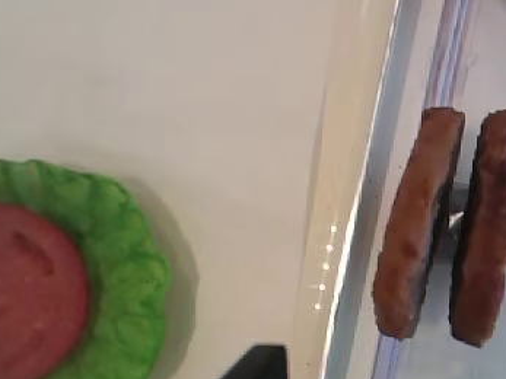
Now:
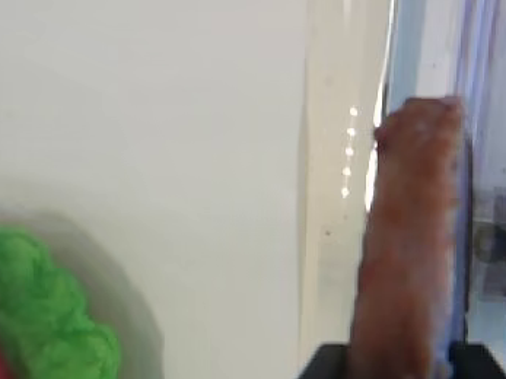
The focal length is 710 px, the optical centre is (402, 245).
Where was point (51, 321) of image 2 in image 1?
[125, 247]
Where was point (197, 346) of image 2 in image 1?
[223, 286]
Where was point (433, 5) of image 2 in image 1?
[415, 58]
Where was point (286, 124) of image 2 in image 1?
[307, 129]
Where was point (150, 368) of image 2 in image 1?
[186, 300]
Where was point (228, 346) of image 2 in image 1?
[246, 288]
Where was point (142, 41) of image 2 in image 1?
[214, 66]
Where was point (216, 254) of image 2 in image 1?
[246, 218]
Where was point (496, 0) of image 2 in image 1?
[457, 58]
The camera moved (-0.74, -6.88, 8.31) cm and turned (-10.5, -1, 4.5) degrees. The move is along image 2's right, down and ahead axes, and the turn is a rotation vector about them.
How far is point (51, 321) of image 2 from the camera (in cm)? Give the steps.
Same point in image 1: (125, 247)
Lens distortion: small
Corrected for the turn = (125, 247) rotated by (10.5, 1, -4.5) degrees = (131, 138)
Disparity in y = 138 - 321 = -183 px
Pixels from centre = 138 - 245 = -107 px
Depth = (focal length * move down - pixels from centre * move ahead) / disparity = (710 * (-6.88) - (-107) * 8.31) / (-183) = (-4884.8 - (-889.17)) / (-183) = -3995.63 / (-183) = 21.8 cm
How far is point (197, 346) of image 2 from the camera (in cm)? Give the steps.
Same point in image 1: (223, 286)
Lens distortion: small
Corrected for the turn = (223, 286) rotated by (10.5, 1, -4.5) degrees = (234, 169)
Disparity in y = 169 - 346 = -177 px
Pixels from centre = 169 - 245 = -76 px
Depth = (focal length * move down - pixels from centre * move ahead) / disparity = (710 * (-6.88) - (-76) * 8.31) / (-177) = (-4884.8 - (-631.56)) / (-177) = -4253.24 / (-177) = 24.0 cm
